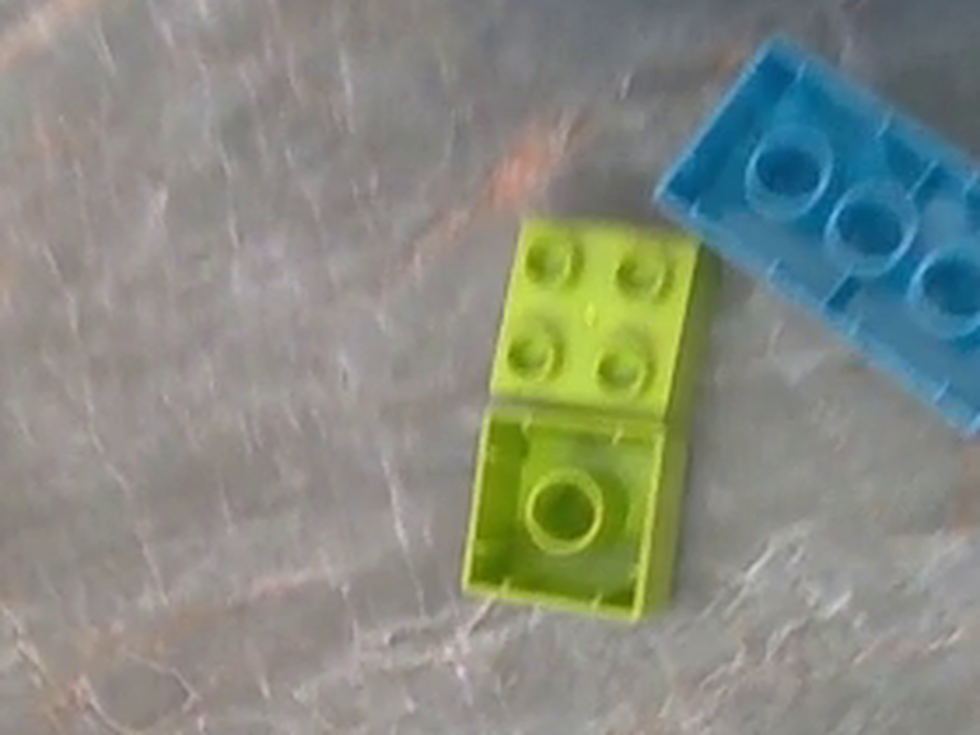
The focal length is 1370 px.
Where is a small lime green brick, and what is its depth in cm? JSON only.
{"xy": [610, 299], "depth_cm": 23.1}
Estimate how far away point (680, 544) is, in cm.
24.2
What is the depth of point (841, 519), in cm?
23.2
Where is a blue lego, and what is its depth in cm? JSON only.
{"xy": [813, 183], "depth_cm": 21.8}
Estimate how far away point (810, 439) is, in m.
0.235
